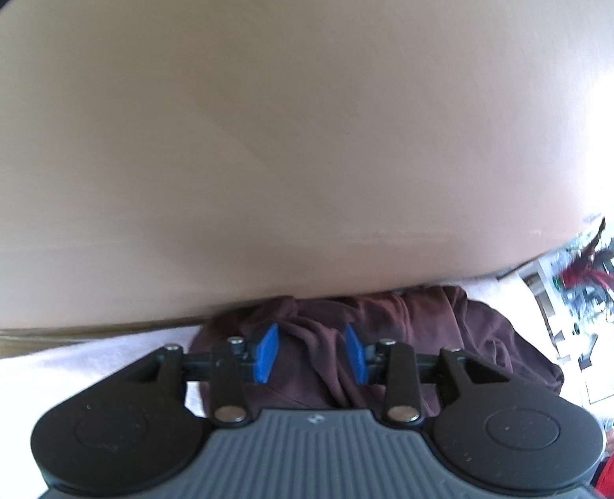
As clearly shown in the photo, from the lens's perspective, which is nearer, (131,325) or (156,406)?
(156,406)

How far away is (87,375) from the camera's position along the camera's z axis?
6.38 inches

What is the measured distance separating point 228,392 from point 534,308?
52.4 centimetres

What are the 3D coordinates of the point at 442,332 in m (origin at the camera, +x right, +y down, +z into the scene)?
(0.114, 0.069, 0.223)

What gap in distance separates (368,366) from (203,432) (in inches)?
2.38

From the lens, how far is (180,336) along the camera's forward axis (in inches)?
8.07

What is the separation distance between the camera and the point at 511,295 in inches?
15.02

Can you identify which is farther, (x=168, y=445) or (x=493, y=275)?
(x=493, y=275)

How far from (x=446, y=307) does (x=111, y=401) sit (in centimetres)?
26.8

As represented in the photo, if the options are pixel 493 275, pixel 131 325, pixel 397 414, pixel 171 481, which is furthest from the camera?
pixel 493 275

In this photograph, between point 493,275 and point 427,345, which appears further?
point 493,275

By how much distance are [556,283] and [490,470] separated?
2.055ft

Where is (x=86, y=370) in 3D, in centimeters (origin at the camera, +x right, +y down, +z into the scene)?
(-16.8, 8.9, 16.4)

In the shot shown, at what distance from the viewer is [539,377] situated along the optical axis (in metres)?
0.263

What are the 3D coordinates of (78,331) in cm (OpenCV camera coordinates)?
(-17.7, 6.1, 17.1)

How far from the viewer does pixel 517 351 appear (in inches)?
11.79

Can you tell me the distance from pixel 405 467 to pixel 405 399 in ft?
0.073

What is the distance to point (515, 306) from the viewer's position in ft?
1.223

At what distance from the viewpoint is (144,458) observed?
4.1 centimetres

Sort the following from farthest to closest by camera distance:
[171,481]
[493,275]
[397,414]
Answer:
[493,275] > [397,414] > [171,481]

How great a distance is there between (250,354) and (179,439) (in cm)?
4.9

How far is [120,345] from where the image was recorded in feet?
0.606

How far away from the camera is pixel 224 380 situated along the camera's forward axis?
2.85 inches
